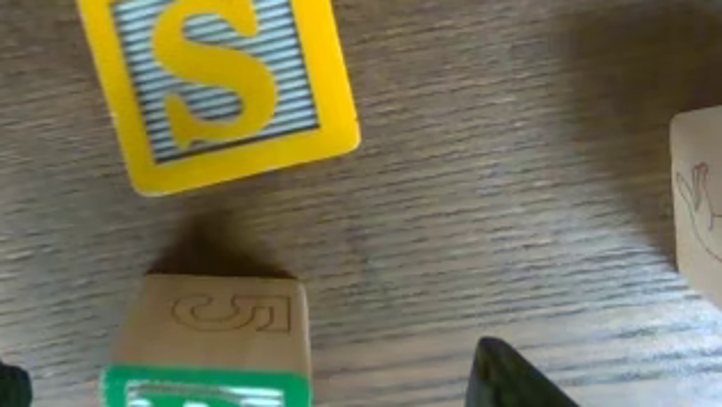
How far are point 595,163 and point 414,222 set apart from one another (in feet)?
0.103

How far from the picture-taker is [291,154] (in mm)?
98

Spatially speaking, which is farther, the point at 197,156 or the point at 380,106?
the point at 380,106

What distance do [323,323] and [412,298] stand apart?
17 millimetres

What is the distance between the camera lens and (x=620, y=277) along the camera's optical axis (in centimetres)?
14.2

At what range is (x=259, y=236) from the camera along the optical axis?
0.134m

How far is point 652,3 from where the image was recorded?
127 mm

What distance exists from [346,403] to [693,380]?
62 mm

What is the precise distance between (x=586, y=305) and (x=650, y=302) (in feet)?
0.036

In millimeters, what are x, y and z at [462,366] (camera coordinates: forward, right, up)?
(145, 18, -30)

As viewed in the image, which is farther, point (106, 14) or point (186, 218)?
point (186, 218)

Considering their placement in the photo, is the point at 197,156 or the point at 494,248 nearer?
the point at 197,156

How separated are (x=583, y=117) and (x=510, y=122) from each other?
0.47 inches

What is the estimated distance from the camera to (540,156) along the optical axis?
13.3 cm

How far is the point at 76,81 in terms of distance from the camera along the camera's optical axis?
0.121 metres

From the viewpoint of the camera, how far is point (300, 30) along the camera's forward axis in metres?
0.093

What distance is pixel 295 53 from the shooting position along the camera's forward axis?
0.094 m

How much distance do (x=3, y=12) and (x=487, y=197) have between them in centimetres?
8.9

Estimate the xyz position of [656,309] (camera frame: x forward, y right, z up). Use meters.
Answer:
(0.144, 0.051, -0.018)

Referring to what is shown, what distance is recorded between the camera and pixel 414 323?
142 millimetres

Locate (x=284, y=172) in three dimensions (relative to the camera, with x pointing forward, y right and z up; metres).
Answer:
(0.131, -0.014, 0.005)
